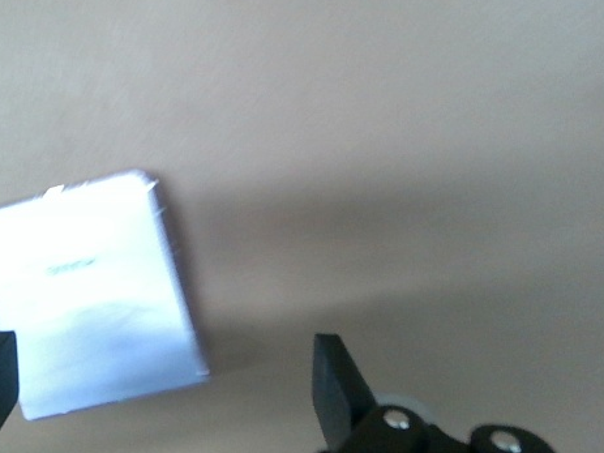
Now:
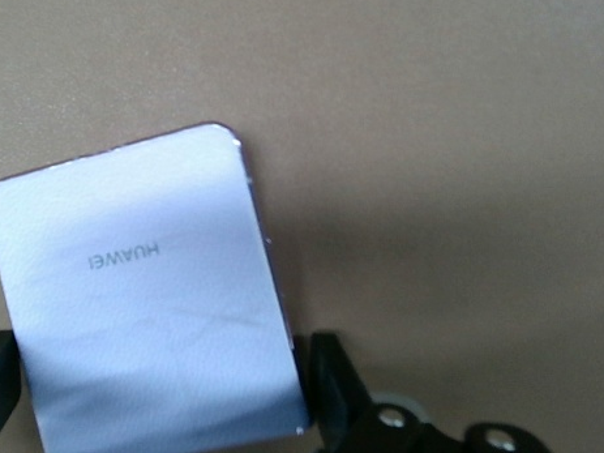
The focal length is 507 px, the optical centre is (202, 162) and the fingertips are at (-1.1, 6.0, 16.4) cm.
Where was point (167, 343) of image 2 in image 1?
[102, 327]
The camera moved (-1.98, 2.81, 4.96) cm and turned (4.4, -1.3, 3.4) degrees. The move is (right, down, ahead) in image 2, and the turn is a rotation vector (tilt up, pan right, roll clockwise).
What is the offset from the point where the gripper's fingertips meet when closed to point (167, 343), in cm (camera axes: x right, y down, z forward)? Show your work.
Match in image 1: (102, 327)
Lens distortion: small
Corrected for the turn = (102, 327) rotated by (-4.4, 1.3, -3.4) degrees = (123, 376)
Shift in x = 123 - 167 = -44 px
Pixels from centre = 123 - 202 = -79 px
Depth = (focal length * move right - pixels from centre * move ahead) / shift = (507 * (-1.98) - (-79) * 4.96) / (-44) = (-1003.86 - (-391.84)) / (-44) = -612.02 / (-44) = 13.9 cm
Right of the camera = (x - centre x) * depth / focal length = (167 - 202) * 13.9 / 507 = -1.0 cm
Down from the camera = (y - centre y) * depth / focal length = (343 - 162) * 13.9 / 507 = 5.0 cm
Offset = (right, down, depth) - fingertips = (-1.0, 5.0, 13.9) - (-1.1, 6.0, 16.4) = (0.1, -1.0, -2.5) cm
Between the fingers? maybe
